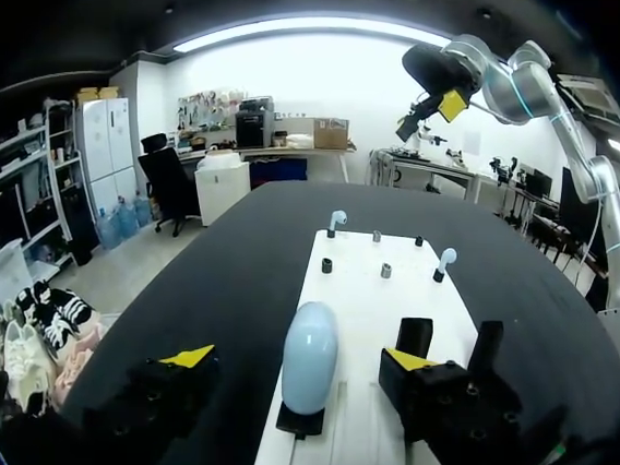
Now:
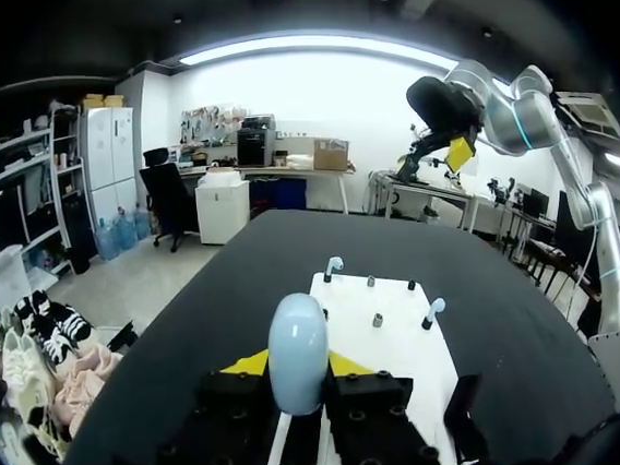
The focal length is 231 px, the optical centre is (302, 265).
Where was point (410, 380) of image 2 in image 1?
[430, 321]
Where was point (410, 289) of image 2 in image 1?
[418, 245]
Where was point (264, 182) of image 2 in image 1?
[265, 163]
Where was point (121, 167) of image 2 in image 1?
[119, 157]
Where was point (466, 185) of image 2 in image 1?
[468, 163]
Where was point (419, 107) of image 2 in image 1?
[415, 72]
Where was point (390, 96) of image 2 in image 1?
[388, 74]
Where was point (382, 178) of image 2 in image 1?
[383, 156]
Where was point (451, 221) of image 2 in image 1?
[454, 199]
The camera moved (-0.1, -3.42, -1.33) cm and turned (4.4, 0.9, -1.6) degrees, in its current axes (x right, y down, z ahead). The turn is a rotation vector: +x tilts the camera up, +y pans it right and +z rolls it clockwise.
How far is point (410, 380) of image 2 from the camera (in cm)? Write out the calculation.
Match in image 1: (430, 321)
Lens distortion: too large to triangulate
Depth ≈ 13.0 cm
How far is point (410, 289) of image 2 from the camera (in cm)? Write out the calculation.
Match in image 1: (418, 245)
Lens distortion: too large to triangulate
Depth ≈ 29.3 cm
